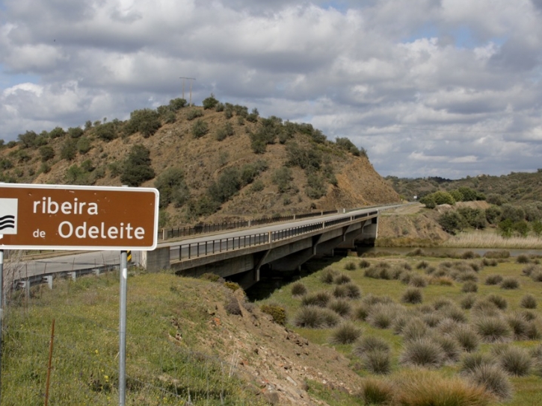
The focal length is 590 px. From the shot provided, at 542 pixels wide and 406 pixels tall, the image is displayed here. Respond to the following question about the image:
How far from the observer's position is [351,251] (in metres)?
60.4

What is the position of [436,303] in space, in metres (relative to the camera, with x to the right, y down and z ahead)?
(7.39, 4.48, 26.32)

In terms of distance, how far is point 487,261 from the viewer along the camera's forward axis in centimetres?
4527

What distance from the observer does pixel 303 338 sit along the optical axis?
1855cm

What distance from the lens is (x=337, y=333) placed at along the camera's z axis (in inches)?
792

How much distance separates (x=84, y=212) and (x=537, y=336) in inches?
768

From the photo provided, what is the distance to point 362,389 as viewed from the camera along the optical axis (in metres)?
13.3

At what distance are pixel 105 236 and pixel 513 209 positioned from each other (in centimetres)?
2785

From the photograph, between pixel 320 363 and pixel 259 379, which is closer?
pixel 259 379

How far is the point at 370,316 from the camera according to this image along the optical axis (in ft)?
77.8

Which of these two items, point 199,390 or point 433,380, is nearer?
point 199,390

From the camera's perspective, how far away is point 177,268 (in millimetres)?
21401

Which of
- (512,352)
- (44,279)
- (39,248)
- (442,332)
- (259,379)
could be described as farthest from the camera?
(442,332)

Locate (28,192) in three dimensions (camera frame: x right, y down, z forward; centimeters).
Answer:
(-225, -9, 555)

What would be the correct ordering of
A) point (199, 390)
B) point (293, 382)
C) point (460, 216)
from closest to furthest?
point (199, 390) → point (293, 382) → point (460, 216)

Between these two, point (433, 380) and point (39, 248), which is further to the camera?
point (433, 380)

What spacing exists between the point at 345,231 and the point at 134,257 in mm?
39471

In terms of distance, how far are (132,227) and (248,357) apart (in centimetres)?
722

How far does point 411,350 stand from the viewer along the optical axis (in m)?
17.4

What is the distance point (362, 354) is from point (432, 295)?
14.6 m

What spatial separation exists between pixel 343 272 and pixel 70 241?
37562 mm

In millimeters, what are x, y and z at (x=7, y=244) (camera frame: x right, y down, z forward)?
(-2427, 382, 5487)

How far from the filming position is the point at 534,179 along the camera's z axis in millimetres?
59964
